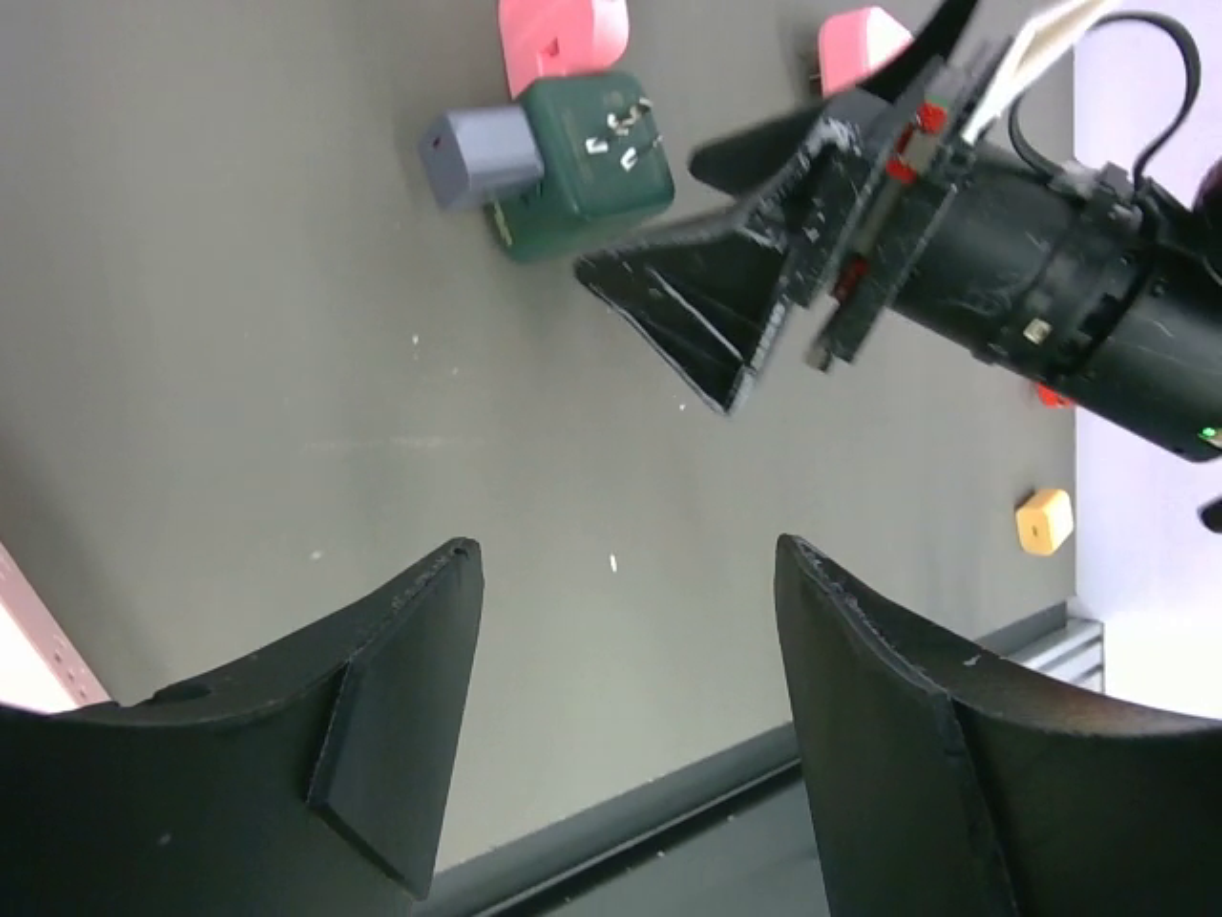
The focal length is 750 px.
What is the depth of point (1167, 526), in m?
0.695
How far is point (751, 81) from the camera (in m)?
0.420
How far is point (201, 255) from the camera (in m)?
0.254
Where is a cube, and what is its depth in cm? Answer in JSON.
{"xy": [583, 165], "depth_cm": 27.7}
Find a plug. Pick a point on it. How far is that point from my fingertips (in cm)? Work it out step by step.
Where the fingertips would meet: pixel (625, 556), depth ≈ 14.9 cm
Plug: pixel (474, 155), depth ≈ 25.8 cm
Forward = object depth - fingertip depth = 25.8 - 14.9 = 10.9 cm
Right of the fingertips ≈ -5.2 cm
Down from the fingertips ≈ -12.5 cm
Straight-line distance = sqrt(forward^2 + right^2 + down^2) = sqrt(10.9^2 + (-5.2)^2 + (-12.5)^2) = 17.4 cm
